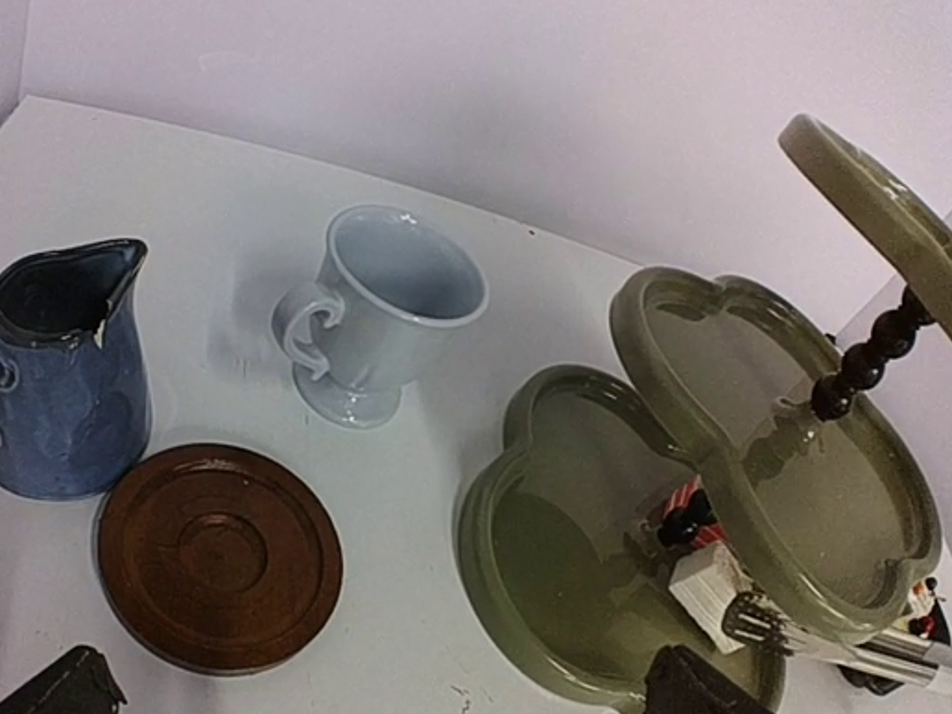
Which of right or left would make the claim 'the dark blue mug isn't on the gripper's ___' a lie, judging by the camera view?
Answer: left
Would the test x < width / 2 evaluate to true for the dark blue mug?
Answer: yes
